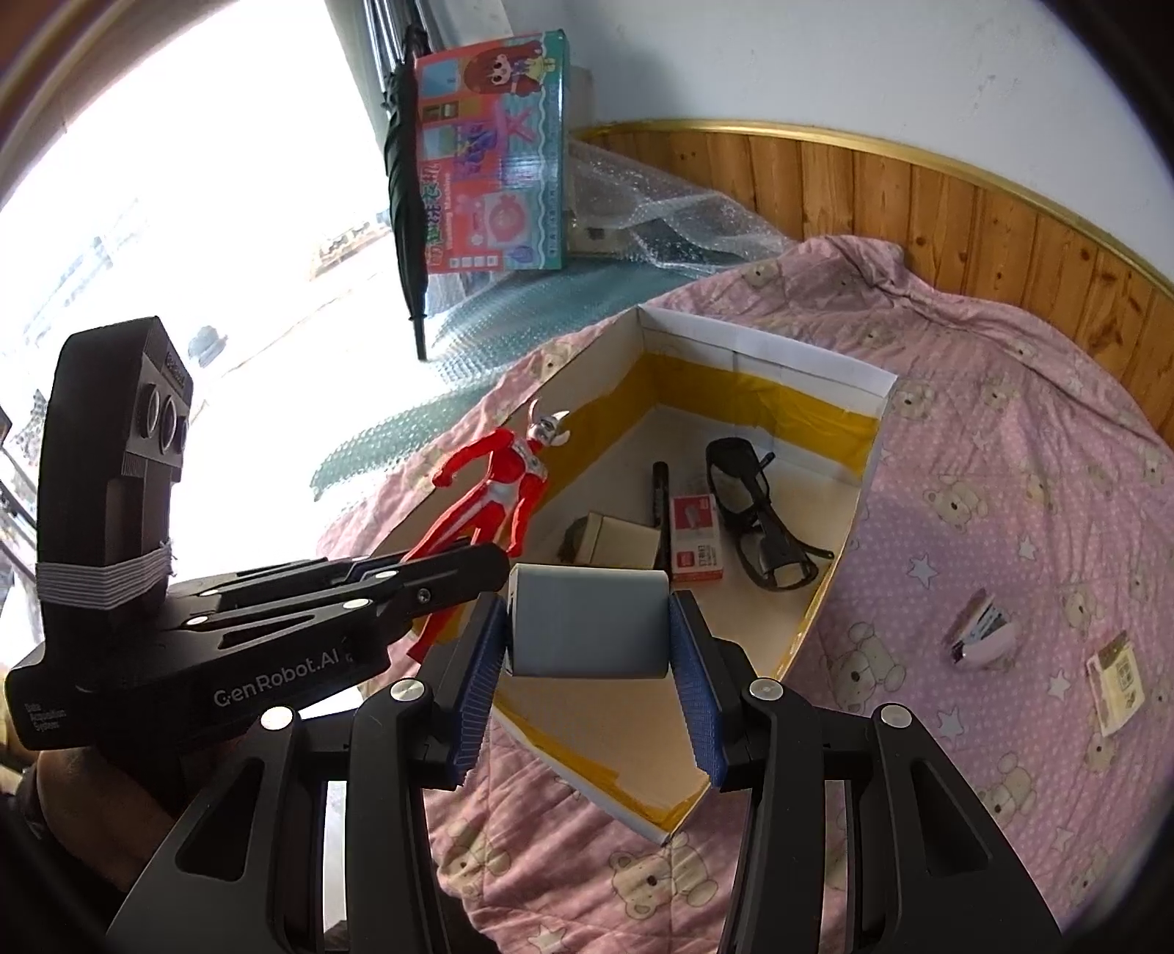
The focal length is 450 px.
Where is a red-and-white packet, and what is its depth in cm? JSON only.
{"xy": [698, 533], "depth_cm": 33.0}
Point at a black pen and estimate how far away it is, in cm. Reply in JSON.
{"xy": [661, 500], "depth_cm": 36.2}
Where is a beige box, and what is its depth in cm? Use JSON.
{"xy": [624, 544], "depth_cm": 29.5}
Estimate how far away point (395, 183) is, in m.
0.590
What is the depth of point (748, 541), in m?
0.324
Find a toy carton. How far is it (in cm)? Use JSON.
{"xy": [492, 155], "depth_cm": 63.5}
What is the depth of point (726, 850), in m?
0.194
